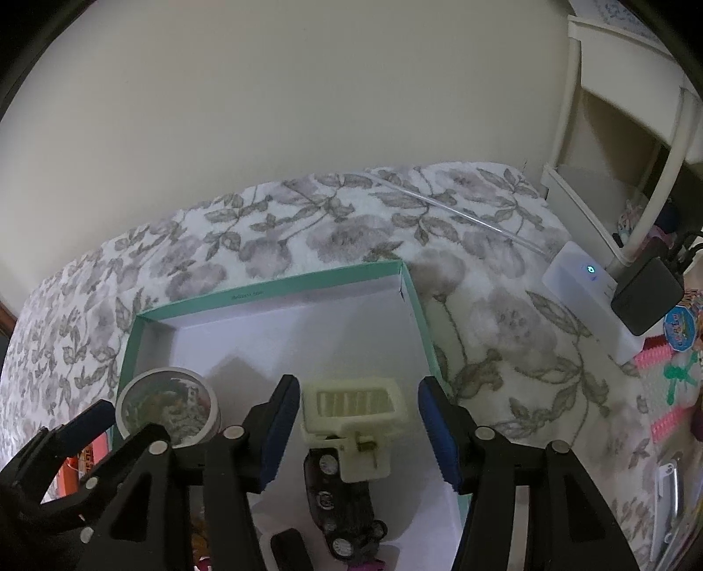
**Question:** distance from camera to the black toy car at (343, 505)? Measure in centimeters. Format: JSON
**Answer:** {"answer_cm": 10.1}

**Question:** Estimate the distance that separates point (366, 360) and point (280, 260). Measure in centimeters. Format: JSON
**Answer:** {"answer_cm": 12.3}

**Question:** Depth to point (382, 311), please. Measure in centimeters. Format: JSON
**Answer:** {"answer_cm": 19.3}

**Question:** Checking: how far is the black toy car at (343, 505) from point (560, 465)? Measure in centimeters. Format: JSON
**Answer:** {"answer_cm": 9.4}

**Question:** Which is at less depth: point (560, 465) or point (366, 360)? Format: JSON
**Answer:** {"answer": "point (560, 465)"}

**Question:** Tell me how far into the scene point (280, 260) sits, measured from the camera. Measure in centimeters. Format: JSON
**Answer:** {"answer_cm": 23.4}

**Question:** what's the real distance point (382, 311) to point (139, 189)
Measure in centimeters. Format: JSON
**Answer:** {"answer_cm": 41.7}

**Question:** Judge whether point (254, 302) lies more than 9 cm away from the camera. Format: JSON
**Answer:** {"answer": true}

